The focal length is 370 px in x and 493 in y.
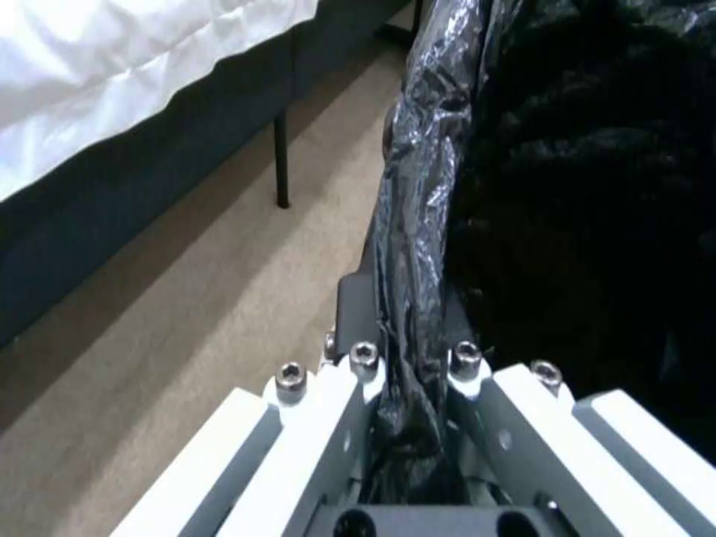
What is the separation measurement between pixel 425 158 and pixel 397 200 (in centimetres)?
1.2

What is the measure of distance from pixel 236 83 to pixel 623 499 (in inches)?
22.54

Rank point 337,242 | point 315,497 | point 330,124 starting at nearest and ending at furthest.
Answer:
1. point 315,497
2. point 337,242
3. point 330,124

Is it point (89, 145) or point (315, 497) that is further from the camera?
point (89, 145)

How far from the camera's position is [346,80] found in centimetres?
128.8

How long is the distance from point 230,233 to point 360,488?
73.8 cm

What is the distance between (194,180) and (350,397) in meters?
0.505

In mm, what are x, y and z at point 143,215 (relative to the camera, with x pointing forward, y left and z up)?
(449, 265, 48)

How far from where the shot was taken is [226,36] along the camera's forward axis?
1.425ft

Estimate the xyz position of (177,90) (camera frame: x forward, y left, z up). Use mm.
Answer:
(394, 196, 145)

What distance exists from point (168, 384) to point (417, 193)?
0.568m

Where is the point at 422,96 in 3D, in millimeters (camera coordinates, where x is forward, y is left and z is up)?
(112, -20, 40)

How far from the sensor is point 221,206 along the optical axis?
0.815 meters

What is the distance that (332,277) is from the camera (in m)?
0.729

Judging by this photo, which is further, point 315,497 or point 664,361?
point 664,361

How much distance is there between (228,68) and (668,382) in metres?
0.534

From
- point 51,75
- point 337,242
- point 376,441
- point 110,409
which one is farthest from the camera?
point 337,242

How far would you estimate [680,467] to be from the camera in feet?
0.201

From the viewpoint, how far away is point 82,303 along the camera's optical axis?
0.620 m

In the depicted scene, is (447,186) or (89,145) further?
(89,145)

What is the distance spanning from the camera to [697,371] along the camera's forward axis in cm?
19.0

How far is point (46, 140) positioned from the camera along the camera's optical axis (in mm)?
297

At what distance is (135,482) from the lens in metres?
0.472
